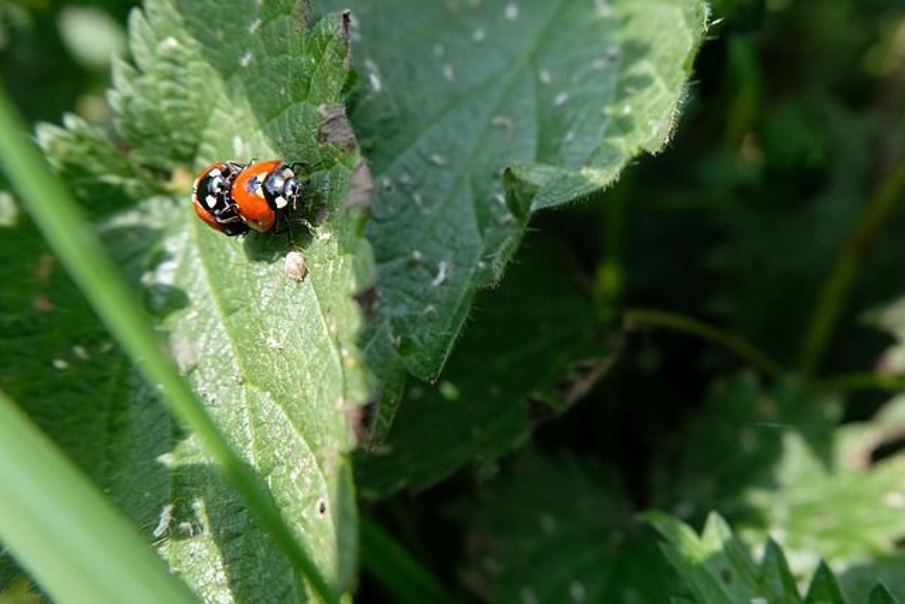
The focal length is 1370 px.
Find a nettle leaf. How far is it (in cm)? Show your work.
Location: (498, 378)
Edges: (382, 494), (583, 287)
Apparent span = sqrt((583 - 382)^2 + (494 - 287)^2) = 289 px
Physical span ≈ 2.9 cm
Depth = focal length * physical span / apparent span = 1370 * 2.9 / 289 = 13.7 cm
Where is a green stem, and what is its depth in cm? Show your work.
Location: (707, 335)
Edges: (628, 309), (784, 372)
Apparent span = sqrt((784 - 628)^2 + (372 - 309)^2) = 168 px
Physical span ≈ 1.9 cm
Depth = focal length * physical span / apparent span = 1370 * 1.9 / 168 = 15.5 cm
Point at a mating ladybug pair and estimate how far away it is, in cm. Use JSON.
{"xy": [246, 194], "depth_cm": 11.6}
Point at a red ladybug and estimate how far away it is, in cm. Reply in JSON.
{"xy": [266, 193], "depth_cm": 11.5}
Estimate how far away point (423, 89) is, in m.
0.135
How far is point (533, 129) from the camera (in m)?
0.131
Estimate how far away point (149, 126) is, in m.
0.132
